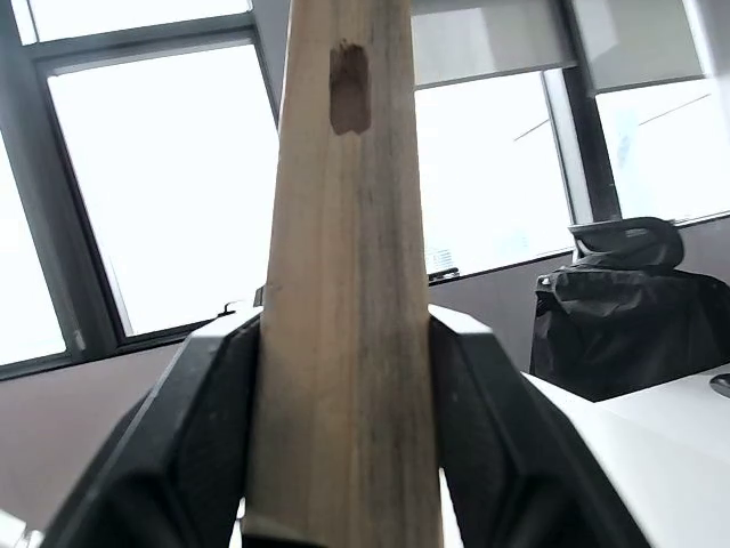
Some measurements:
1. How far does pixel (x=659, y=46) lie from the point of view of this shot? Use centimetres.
Close to 172.2 cm.
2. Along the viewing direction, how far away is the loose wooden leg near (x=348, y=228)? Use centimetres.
Roughly 8.6 cm from the viewpoint.
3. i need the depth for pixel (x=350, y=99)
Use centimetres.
About 9.4 cm from the camera.
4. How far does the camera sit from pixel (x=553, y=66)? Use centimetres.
It's 167.6 cm away.
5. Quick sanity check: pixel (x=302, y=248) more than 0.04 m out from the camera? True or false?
True.
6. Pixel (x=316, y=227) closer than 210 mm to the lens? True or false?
True.
